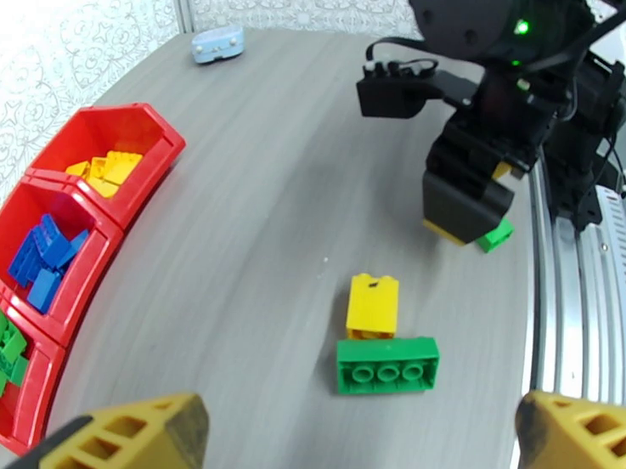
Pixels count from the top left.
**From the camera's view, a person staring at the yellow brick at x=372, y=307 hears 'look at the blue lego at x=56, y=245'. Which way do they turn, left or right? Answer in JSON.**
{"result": "left"}

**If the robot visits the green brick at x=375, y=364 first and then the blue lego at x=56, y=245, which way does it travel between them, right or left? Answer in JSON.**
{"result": "left"}

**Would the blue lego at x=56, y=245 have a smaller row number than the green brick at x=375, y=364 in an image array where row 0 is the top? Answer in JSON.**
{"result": "yes"}

